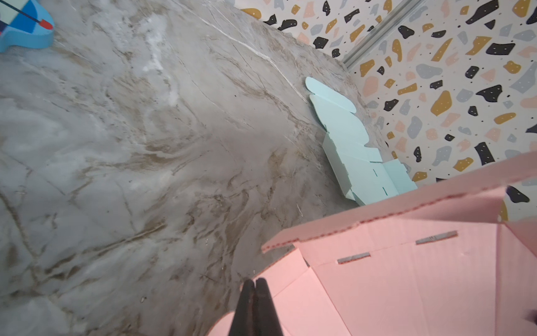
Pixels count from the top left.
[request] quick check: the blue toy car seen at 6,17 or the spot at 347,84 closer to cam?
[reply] the blue toy car seen at 6,17
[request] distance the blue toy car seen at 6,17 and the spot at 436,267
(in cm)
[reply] 34.3 cm
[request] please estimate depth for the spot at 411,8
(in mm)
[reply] 659 mm
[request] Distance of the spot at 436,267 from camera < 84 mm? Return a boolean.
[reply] false
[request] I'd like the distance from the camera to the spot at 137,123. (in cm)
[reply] 20.1 cm
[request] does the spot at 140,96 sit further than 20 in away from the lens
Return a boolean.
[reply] false
